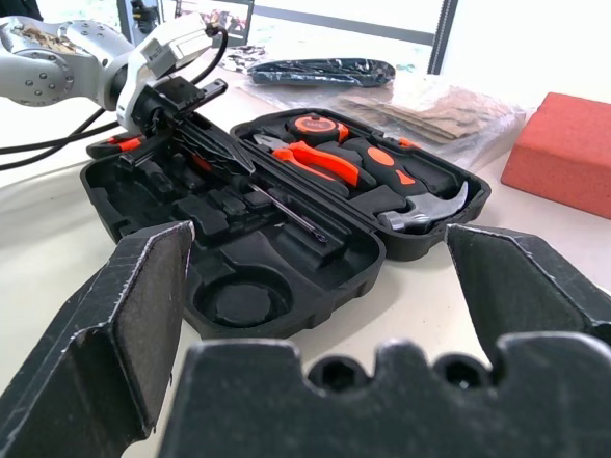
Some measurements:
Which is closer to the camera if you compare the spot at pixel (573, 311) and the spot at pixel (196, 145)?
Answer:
Should be the spot at pixel (573, 311).
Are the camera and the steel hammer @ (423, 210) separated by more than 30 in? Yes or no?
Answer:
No.
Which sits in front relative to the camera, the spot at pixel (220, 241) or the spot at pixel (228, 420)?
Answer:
the spot at pixel (228, 420)
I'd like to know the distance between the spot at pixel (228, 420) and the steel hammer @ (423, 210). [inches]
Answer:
Best guess: 12.3 in.
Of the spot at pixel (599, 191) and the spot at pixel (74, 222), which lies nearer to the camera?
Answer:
I'd say the spot at pixel (74, 222).
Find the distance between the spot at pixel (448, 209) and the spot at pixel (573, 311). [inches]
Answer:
I'd say 11.3 in.
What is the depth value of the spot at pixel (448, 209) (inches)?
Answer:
About 13.3 in from the camera.
